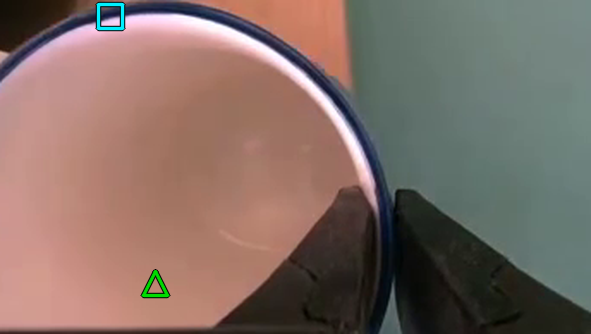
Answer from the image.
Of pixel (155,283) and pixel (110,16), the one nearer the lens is pixel (110,16).
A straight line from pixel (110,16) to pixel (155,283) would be 6.4 cm long.
